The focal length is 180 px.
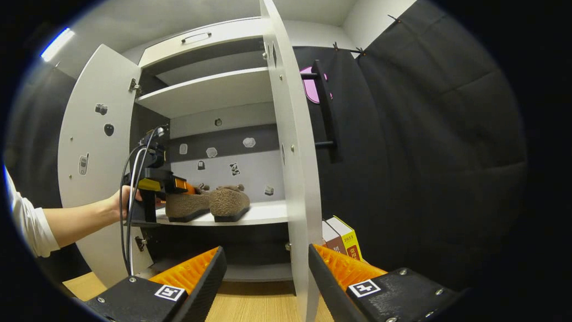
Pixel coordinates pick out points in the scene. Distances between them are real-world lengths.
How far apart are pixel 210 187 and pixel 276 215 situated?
38.1 cm

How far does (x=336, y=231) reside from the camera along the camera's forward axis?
46.4cm

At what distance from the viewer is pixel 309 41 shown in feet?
4.035

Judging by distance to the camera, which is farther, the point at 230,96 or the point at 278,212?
the point at 230,96

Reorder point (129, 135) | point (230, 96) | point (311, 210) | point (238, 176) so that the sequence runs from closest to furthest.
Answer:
point (311, 210) → point (129, 135) → point (230, 96) → point (238, 176)

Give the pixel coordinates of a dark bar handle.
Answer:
(325, 105)

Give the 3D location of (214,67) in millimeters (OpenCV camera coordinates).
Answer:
(-260, -413, 546)

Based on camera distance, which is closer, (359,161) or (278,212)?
(278,212)

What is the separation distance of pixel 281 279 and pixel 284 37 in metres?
0.584

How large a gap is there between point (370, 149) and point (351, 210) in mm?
340

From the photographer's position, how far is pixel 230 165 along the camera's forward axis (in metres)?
0.676

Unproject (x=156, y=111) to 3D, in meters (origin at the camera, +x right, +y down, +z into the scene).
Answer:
(-0.485, -0.224, 0.512)

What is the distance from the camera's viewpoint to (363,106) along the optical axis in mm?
813

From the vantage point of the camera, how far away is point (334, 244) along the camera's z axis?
1.370 feet

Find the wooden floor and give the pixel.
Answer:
(251, 320)

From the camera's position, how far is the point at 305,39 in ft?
4.031

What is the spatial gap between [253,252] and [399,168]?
781mm

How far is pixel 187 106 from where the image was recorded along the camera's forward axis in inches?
22.05

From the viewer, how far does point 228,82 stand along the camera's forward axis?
46.7cm
